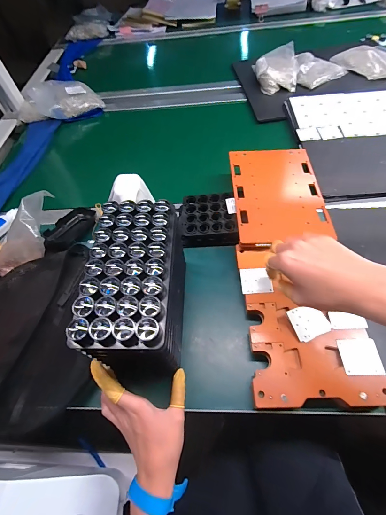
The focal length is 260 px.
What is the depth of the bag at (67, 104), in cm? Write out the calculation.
Opposite edges: (19, 110), (105, 104)
True size ≈ 26.6 cm
Size in the image = sqrt((105 - 19)^2 + (110 - 104)^2) = 86 px
Distance from the camera = focal length * true size / size in the image = 260 * 26.6 / 86 = 80.4 cm
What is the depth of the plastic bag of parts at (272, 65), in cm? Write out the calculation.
Opposite edges: (291, 41), (291, 92)
True size ≈ 15.1 cm
Size in the image = 92 - 41 = 51 px
Distance from the camera = focal length * true size / size in the image = 260 * 15.1 / 51 = 77.0 cm
